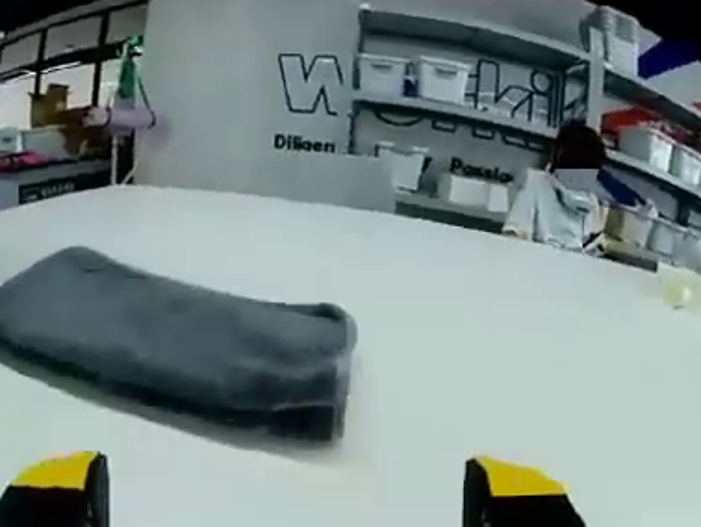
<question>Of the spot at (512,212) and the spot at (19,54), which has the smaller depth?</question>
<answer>the spot at (512,212)</answer>
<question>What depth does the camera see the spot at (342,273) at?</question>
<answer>approximately 60 cm</answer>
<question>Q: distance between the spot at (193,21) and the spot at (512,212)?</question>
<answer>approximately 270 cm</answer>
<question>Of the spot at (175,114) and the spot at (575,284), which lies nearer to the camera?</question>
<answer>the spot at (575,284)</answer>
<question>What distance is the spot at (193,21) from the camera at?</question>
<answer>approximately 249 cm</answer>
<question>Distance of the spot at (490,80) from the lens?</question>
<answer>approximately 268 cm</answer>
